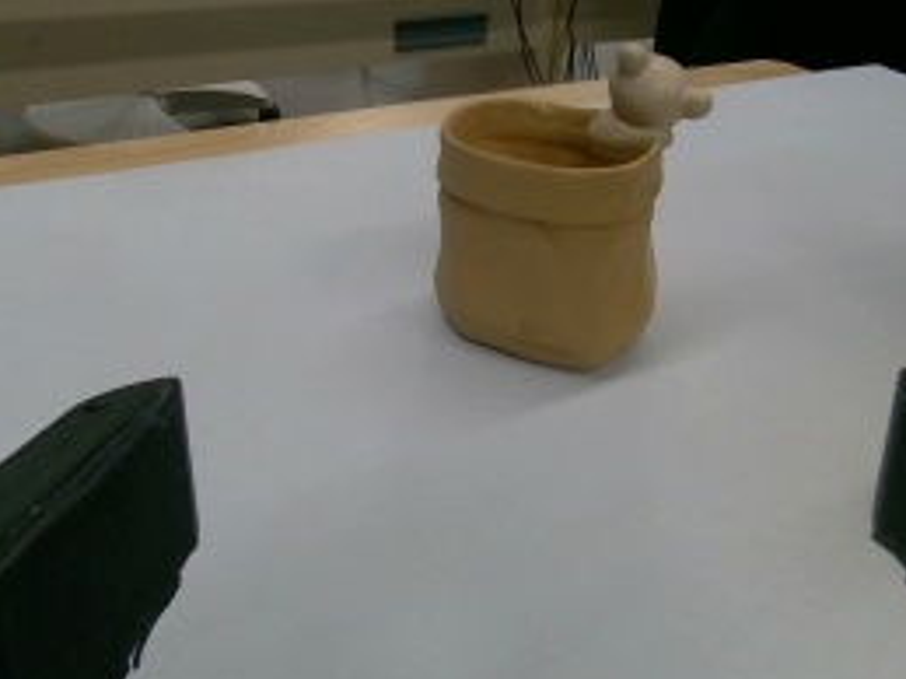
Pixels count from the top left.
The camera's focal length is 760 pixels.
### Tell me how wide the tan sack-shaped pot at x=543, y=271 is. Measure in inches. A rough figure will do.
3 inches

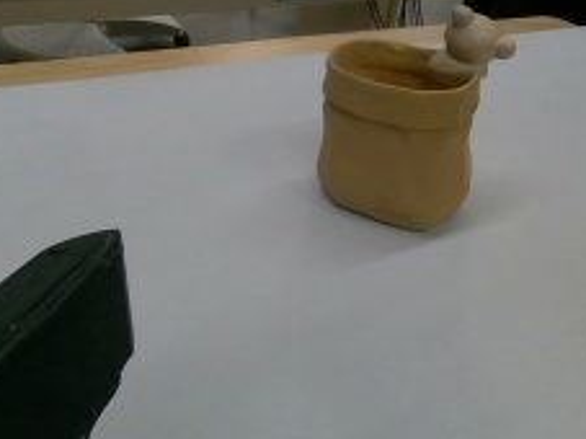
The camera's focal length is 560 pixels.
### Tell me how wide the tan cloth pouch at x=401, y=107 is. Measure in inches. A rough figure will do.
3 inches

